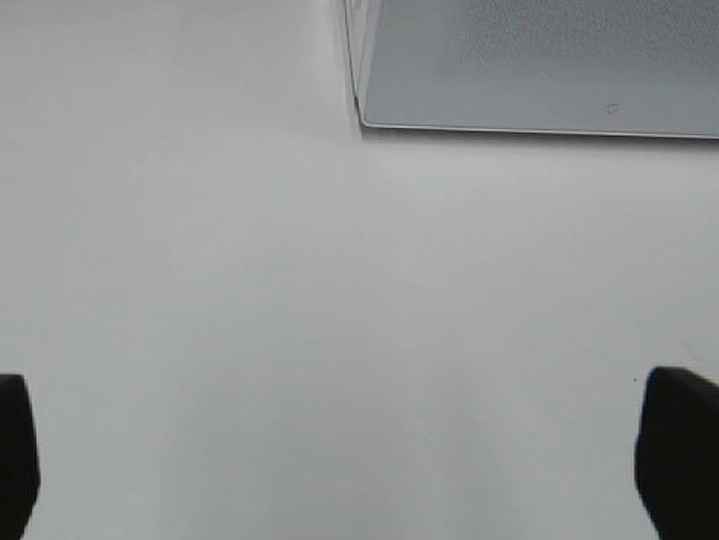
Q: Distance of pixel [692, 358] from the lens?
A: approximately 403 mm
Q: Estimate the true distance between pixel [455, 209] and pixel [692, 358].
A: approximately 151 mm
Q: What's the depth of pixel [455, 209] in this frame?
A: approximately 454 mm
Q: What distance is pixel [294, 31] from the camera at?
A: approximately 571 mm
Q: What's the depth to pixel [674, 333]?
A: approximately 412 mm
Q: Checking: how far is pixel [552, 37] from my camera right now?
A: approximately 436 mm
